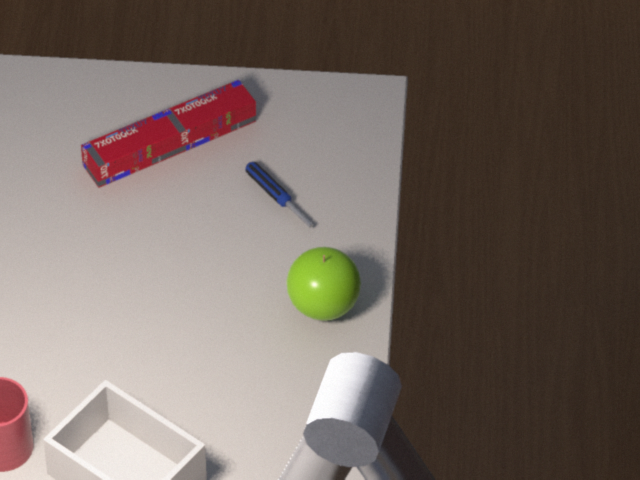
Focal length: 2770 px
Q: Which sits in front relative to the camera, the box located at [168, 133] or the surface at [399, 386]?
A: the surface at [399, 386]
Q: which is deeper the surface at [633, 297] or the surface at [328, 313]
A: the surface at [633, 297]
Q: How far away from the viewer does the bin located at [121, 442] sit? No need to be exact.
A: 3.0 metres
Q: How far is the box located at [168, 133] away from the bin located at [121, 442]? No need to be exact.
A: 0.4 metres
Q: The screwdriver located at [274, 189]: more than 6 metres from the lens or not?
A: no
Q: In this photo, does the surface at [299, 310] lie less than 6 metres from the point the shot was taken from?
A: yes
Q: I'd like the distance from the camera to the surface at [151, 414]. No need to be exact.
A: 2.9 metres
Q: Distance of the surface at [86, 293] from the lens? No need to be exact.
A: 3.1 metres
